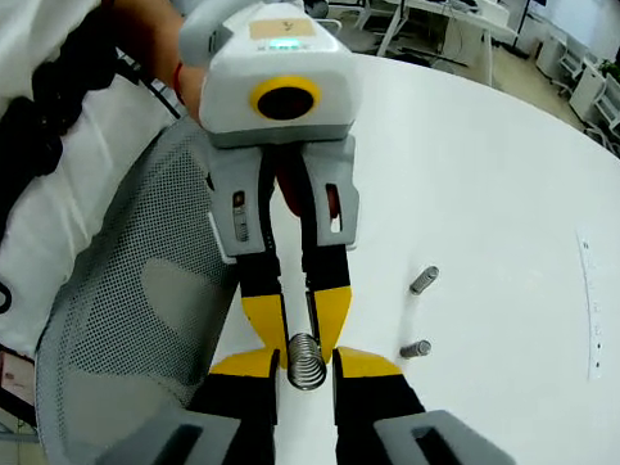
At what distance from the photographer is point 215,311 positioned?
1.179 feet

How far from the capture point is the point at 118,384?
195mm

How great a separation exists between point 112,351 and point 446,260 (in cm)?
41.9

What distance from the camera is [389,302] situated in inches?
11.95

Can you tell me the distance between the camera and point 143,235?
0.258 m

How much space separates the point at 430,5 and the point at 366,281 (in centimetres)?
211.1

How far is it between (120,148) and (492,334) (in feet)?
1.492

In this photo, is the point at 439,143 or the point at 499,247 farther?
the point at 439,143

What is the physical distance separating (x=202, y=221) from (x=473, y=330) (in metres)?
0.370

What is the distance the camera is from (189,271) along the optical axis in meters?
0.316

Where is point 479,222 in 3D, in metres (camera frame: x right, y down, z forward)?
(0.258, -0.013, 0.354)

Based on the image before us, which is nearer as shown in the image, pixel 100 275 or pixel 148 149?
pixel 100 275

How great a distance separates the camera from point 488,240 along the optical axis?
1.109ft

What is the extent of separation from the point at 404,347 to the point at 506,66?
156.82 inches

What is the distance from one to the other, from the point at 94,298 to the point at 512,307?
0.505 m

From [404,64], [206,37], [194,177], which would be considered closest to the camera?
[206,37]

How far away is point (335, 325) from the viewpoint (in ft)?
0.462

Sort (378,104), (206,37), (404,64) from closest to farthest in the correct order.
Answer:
1. (206,37)
2. (378,104)
3. (404,64)

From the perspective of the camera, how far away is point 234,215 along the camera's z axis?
0.141m

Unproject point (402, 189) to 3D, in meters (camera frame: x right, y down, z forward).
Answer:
(0.139, -0.064, 0.386)

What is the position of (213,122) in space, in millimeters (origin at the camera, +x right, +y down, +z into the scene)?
(-44, -50, 111)

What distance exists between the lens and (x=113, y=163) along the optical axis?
6.96 inches

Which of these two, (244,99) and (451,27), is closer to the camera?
(244,99)
